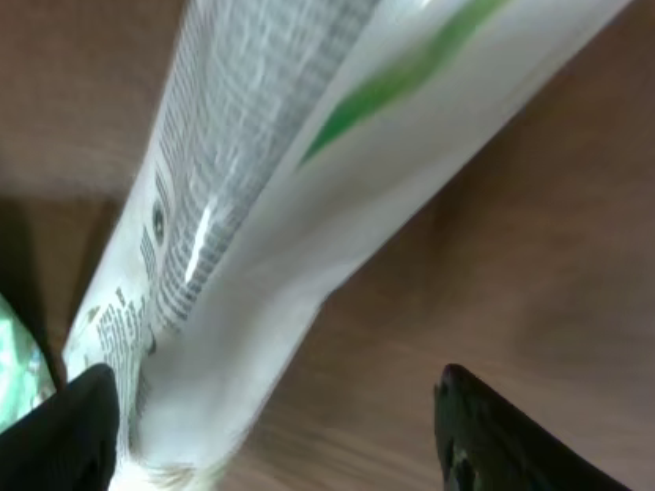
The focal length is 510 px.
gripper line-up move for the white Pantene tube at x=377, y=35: Right 16 millimetres, up 63 millimetres
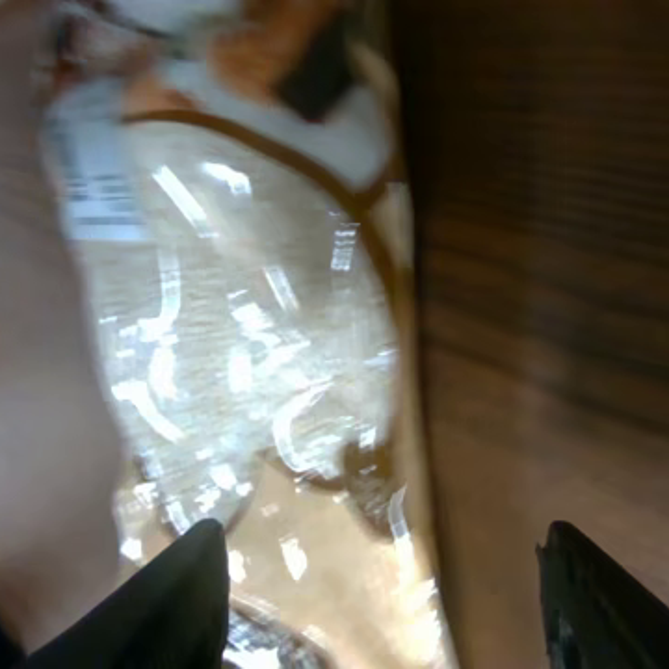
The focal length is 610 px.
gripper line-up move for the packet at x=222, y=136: Left 32 millimetres, up 57 millimetres
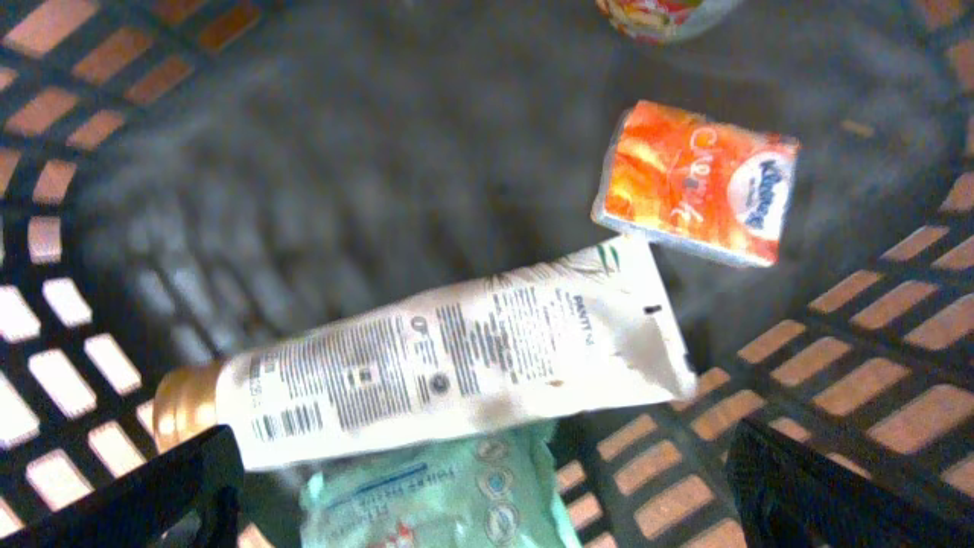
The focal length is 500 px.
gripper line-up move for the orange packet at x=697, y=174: Right 84 millimetres, up 22 millimetres
